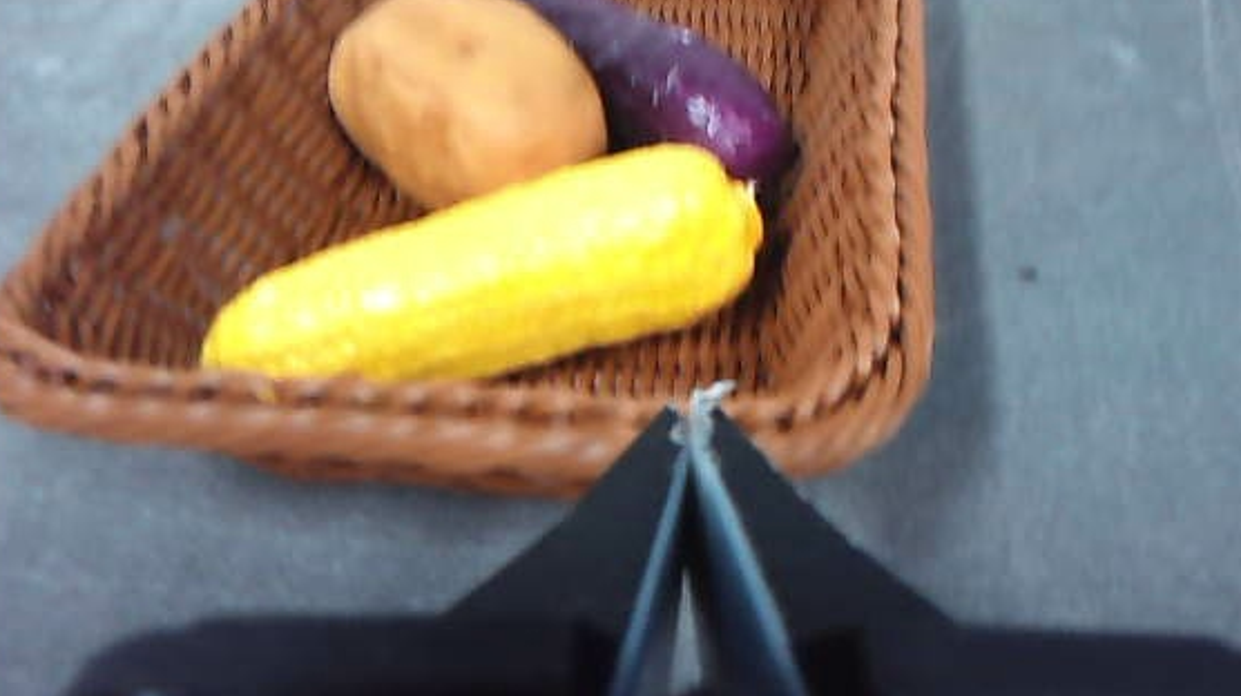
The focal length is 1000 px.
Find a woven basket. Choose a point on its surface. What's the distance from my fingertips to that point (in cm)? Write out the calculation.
Where the fingertips would meet: pixel (702, 427), depth ≈ 13.4 cm
Woven basket: pixel (887, 128), depth ≈ 23.0 cm
Forward = object depth - fingertip depth = 23.0 - 13.4 = 9.6 cm
Right of the fingertips ≈ 4.2 cm
Down from the fingertips ≈ -5.0 cm
Straight-line distance = sqrt(forward^2 + right^2 + down^2) = sqrt(9.6^2 + 4.2^2 + (-5.0)^2) = 11.6 cm
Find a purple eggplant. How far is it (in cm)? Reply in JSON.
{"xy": [652, 70], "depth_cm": 27.4}
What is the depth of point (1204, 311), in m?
0.27
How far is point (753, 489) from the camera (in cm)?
10.4
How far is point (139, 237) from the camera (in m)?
0.23
